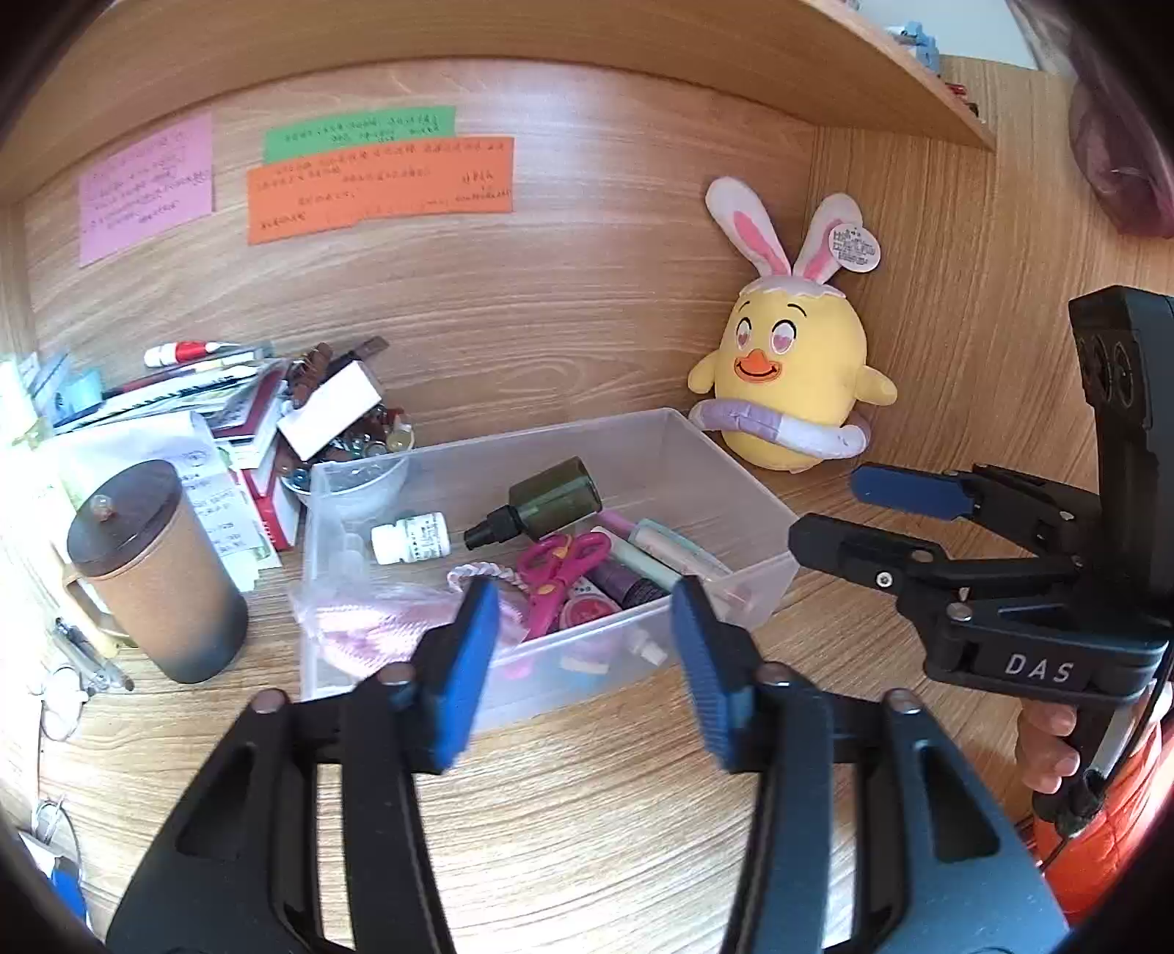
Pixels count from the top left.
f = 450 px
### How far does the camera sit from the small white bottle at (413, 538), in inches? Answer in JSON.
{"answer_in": 10.7}

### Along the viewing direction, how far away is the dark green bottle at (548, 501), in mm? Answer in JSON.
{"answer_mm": 291}

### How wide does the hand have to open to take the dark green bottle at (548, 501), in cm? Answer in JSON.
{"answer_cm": 3.8}

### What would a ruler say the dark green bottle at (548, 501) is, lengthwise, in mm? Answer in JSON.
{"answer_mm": 94}

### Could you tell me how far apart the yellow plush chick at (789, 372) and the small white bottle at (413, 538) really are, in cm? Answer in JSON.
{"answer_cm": 31.0}

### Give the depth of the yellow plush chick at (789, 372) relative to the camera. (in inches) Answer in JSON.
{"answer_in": 13.3}

